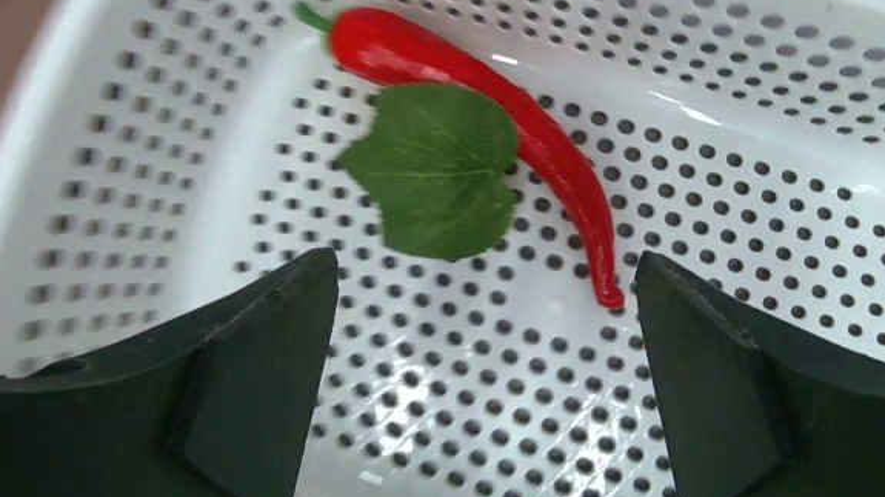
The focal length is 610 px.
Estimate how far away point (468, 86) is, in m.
0.233
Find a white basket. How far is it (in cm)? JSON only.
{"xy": [778, 113], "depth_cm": 24.2}
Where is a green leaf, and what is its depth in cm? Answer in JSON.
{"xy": [439, 146], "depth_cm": 23.6}
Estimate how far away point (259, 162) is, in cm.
25.7
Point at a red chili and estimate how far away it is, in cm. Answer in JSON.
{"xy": [380, 46], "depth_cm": 23.3}
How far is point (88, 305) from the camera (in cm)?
20.9
